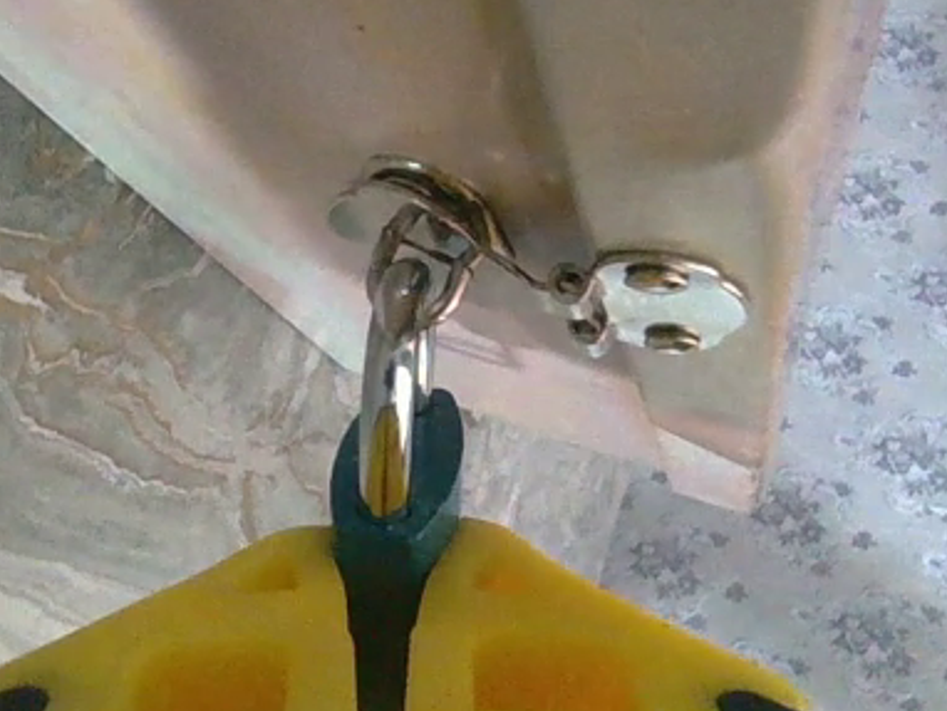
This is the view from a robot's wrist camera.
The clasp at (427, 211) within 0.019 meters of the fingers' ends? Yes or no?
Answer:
no
